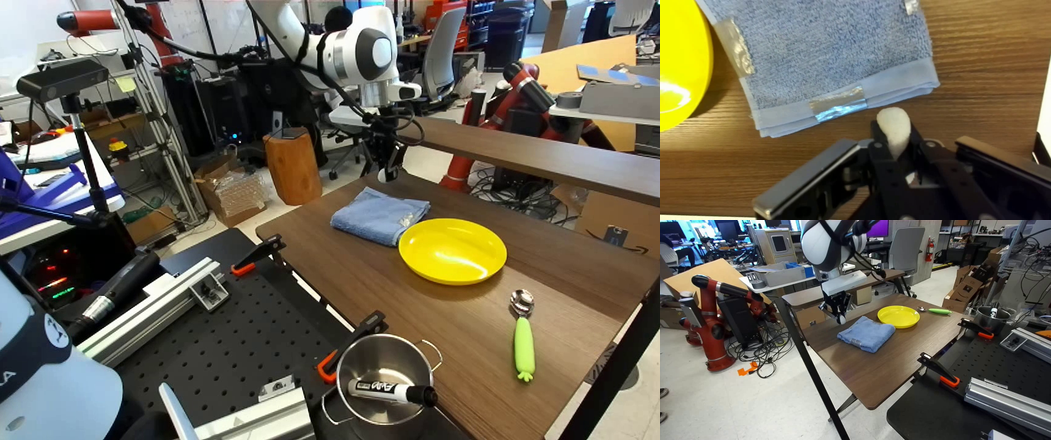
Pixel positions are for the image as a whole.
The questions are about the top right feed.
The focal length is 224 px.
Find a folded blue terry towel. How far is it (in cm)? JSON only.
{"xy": [827, 51], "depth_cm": 18.9}
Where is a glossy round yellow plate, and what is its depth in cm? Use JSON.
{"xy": [681, 49], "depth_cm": 21.5}
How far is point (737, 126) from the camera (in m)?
0.24
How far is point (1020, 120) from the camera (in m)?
0.21
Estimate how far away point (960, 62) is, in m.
0.20
